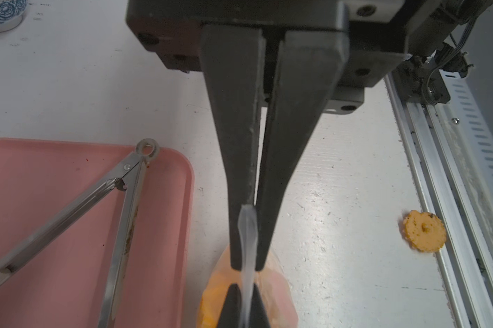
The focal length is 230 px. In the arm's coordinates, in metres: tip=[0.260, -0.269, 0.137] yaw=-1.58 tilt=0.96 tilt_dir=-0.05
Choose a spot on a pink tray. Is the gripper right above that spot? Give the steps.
Pink tray: at (8, 184)
Where the gripper would land: (222, 291)
Error right in the image: about -0.205 m
Error up in the image: about 0.084 m
Image right, in the arm's axes = (cos(yaw), sin(yaw)) = (cos(-1.58), sin(-1.58)) = (-0.009, -1.000)
Image up, in the arm's axes = (-sin(yaw), cos(yaw)) = (1.000, -0.009)
Move = error right * image right + error up * image up = -0.205 * (-0.009, -1.000) + 0.084 * (1.000, -0.009) = (0.086, 0.204) m
New position = tip + move = (0.260, -0.269) + (0.086, 0.204) = (0.346, -0.065) m
Distance to move = sqrt(0.086^2 + 0.204^2) = 0.221 m
Lined up (within 0.02 m)? 0.221 >= 0.02, so no
